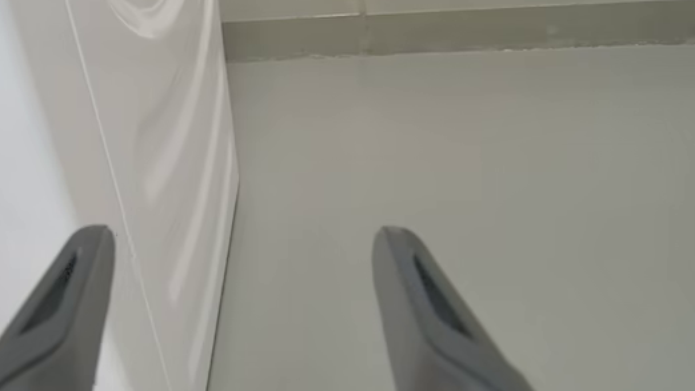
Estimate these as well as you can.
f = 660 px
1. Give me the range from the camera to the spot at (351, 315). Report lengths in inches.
26.7 in
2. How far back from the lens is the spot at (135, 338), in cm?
37.6 cm
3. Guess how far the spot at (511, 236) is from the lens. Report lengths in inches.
30.2 in
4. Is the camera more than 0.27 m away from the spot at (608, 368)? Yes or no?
yes
